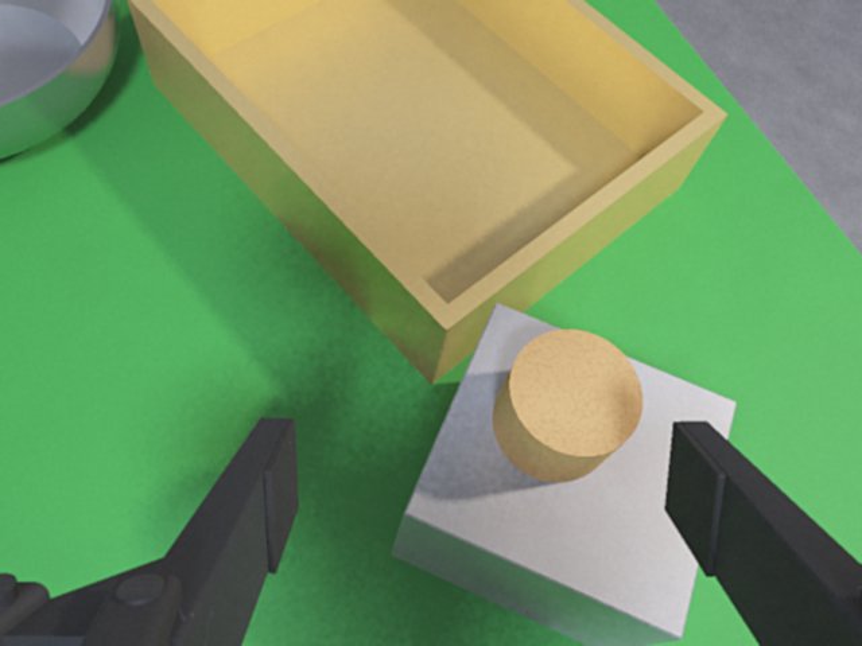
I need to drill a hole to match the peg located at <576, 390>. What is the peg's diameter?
3.2 centimetres.
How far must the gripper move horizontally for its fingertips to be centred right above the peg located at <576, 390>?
4.0 centimetres.
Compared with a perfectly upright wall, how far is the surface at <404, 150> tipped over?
90°.
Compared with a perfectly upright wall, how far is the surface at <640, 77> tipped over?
0°.
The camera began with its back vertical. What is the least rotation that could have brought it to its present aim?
63°.
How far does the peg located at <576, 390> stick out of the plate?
2.3 centimetres.
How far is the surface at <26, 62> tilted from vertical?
90°.
